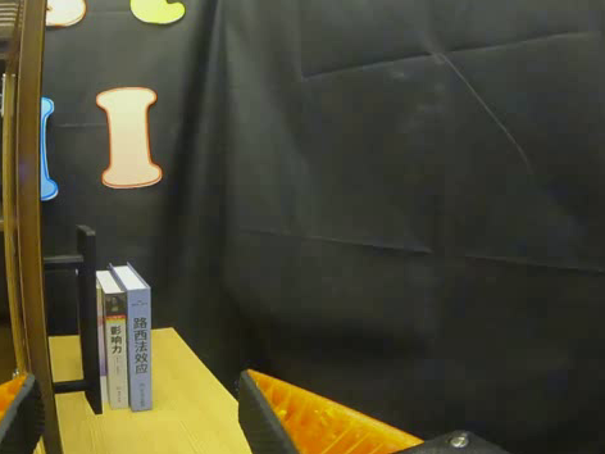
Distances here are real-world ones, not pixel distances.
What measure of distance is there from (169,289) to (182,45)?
2.924ft

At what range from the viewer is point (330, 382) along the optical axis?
819 millimetres

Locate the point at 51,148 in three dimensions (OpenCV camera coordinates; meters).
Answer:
(-0.720, -0.263, 1.015)

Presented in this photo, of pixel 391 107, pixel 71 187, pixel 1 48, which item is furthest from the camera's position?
pixel 71 187

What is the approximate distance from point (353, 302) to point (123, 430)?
49.1 cm

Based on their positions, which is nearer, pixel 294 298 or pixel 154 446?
pixel 154 446

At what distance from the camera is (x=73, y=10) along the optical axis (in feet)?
3.230

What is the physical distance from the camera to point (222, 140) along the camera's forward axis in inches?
44.72

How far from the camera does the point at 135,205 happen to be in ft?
3.809

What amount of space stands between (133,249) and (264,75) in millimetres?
702

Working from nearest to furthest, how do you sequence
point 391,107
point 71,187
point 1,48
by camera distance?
point 1,48, point 391,107, point 71,187

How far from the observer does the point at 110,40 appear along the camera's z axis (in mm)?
1055

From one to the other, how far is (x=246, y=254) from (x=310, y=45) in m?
0.601

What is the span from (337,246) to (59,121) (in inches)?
34.93

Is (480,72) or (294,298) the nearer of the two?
(480,72)

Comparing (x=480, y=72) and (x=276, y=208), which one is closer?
(x=480, y=72)

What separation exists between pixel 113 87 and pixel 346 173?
76.9cm

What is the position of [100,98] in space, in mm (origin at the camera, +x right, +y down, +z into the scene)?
(-580, -441, 1056)

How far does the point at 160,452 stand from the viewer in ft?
1.582

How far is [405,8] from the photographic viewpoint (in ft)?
2.353

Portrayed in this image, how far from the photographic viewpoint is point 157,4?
1.109m

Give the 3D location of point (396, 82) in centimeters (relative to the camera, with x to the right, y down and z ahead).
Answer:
(20.4, -30.2, 75.4)

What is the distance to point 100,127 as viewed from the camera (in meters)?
1.073
